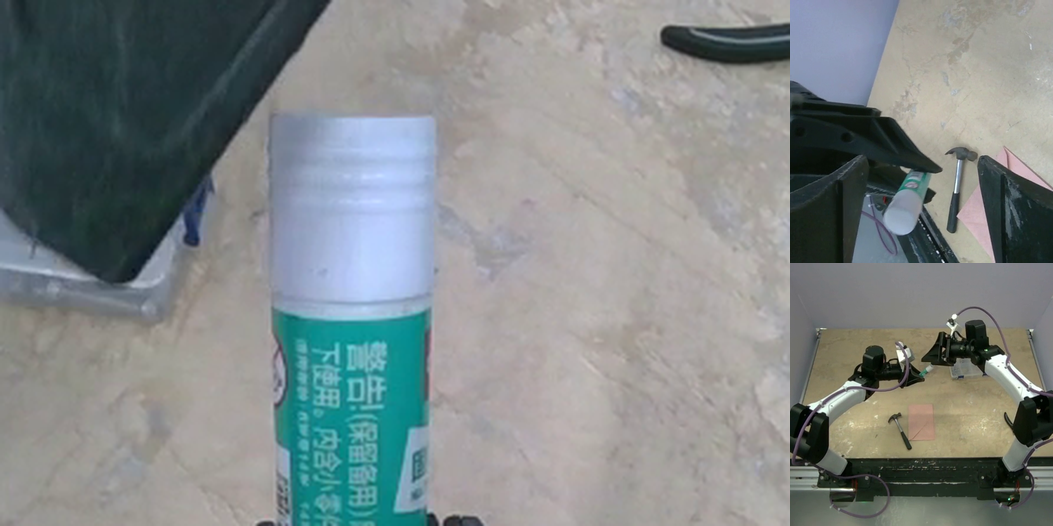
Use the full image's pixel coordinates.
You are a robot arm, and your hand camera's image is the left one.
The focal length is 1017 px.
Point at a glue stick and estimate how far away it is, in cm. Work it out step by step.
Pixel: (352, 435)
Endpoints: (277, 436), (427, 436)
Apparent size = 427 - 277 = 150 px
Actual size ≈ 1.8 cm
Distance = focal length * actual size / apparent size = 1017 * 1.8 / 150 = 12.2 cm
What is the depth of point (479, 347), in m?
0.400
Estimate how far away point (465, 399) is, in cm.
38.8
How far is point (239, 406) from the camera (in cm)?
37.8
